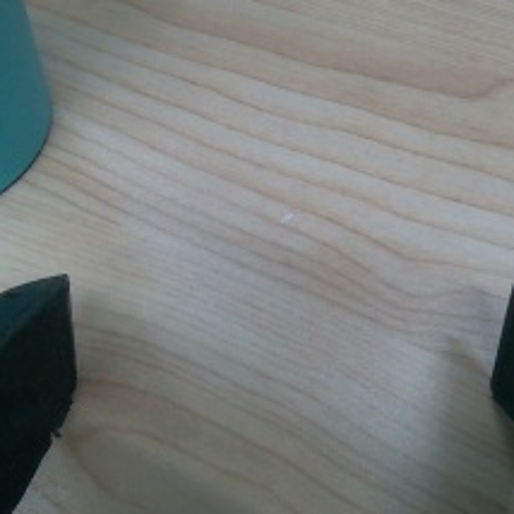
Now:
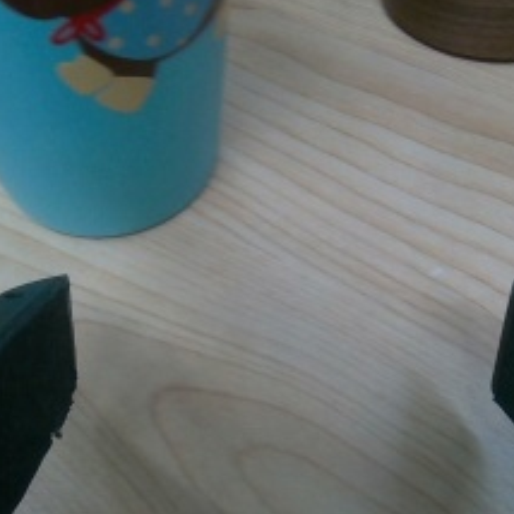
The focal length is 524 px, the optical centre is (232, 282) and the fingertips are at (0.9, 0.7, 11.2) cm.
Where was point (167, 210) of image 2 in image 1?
out of view
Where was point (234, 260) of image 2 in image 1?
[70, 231]
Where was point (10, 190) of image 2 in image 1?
out of view
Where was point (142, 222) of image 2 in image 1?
out of view
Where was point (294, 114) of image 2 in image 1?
[136, 66]
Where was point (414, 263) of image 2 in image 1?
[263, 210]
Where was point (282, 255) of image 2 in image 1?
[122, 220]
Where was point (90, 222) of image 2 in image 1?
out of view
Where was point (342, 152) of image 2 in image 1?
[187, 102]
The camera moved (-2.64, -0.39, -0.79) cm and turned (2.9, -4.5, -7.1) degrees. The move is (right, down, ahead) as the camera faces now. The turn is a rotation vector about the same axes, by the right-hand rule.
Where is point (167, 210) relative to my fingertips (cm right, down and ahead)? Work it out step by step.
In image 1: out of view, so can't triangulate
Estimated depth ≈ 13.0 cm
Right of the camera = (x − centre x) × depth / focal length = (167 − 232) × 13.0 / 524 = -1.6 cm
Down from the camera = (y − centre y) × depth / focal length = (210 − 282) × 13.0 / 524 = -1.8 cm
Offset = (right, down, depth) − fingertips = (-1.6, -1.8, 13.0) − (0.9, 0.7, 11.2) = (-2.5, -2.5, 1.8) cm
If I closed now, would that point be between the fingertips? no
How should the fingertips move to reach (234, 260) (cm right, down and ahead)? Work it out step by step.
In image 1: (70, 231)
Lens distortion: small
With the camera's turn undone = (70, 231) rotated by (-2.9, 4.5, 7.1) degrees = (120, 242)
Shift in x = 120 − 234 = -114 px
Pixels from centre = 120 − 232 = -112 px
Depth = (focal length × move right − pixels from centre × move ahead) / shift = (524 × (-2.64) − (-112) × (-0.79)) / (-114) = (-1383.36 − 88.48) / (-114) = -1471.84 / (-114) = 12.9 cm
Right of the camera = (x − centre x) × depth / focal length = (234 − 232) × 12.9 / 524 = 0.0 cm
Down from the camera = (y − centre y) × depth / focal length = (260 − 282) × 12.9 / 524 = -0.5 cm
Offset = (right, down, depth) − fingertips = (0.0, -0.5, 12.9) − (0.9, 0.7, 11.2) = (-0.9, -1.2, 1.7) cm
If I closed now, would that point be between the fingertips? no
